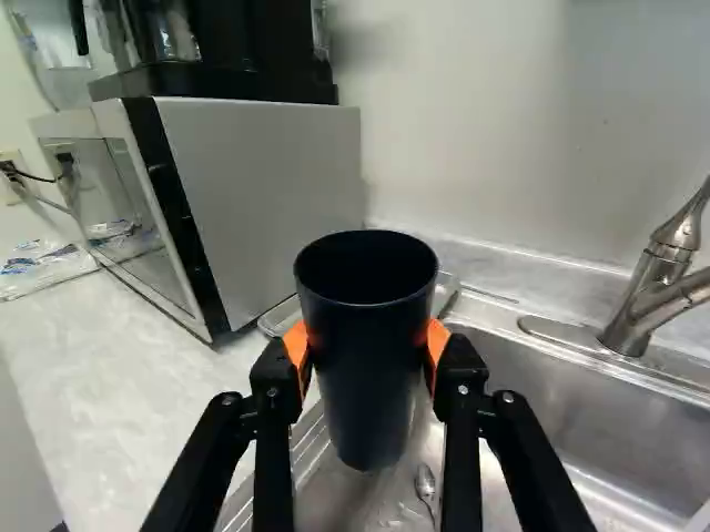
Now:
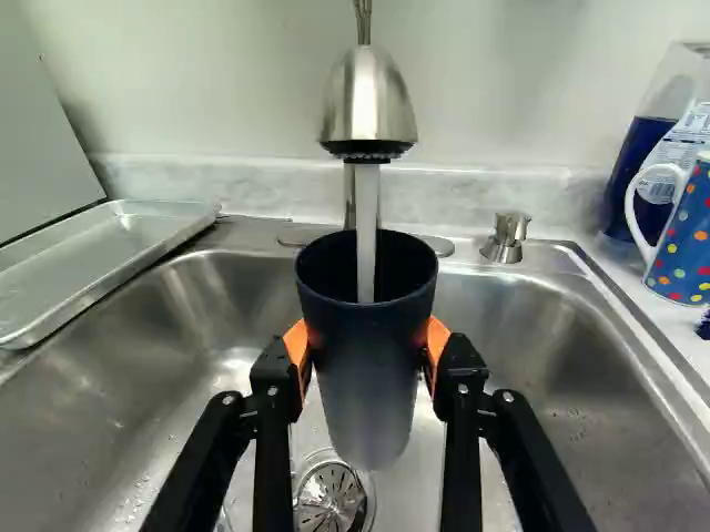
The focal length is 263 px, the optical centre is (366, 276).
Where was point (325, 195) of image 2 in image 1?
[563, 288]
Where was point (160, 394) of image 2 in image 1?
hidden
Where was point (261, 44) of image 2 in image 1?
[547, 162]
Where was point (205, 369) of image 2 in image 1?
[420, 414]
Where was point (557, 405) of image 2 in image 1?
out of view
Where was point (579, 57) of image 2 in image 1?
out of view
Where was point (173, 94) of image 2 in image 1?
[444, 186]
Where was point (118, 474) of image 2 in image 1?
[369, 488]
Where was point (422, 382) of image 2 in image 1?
[644, 508]
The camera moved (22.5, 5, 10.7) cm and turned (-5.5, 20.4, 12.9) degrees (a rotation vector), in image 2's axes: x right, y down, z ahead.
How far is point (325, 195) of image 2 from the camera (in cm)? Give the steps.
Same point in image 1: (563, 288)
Lens distortion: small
Without the rotation = (563, 288) rotated by (5.5, -20.4, -12.9) degrees = (441, 235)
Parallax in x = 441 - 325 = 116 px
Pixels from centre = 441 - 366 = 75 px
Depth = (focal length × move right - pixels from centre × move ahead) / parallax = (263 × 22.5 - 75 × 10.7) / 116 = (5917.5 - 802.5) / 116 = 5115 / 116 = 44.1 cm
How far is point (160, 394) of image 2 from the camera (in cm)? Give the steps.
Same point in image 1: hidden, so can't triangulate
Depth ≈ 35.2 cm
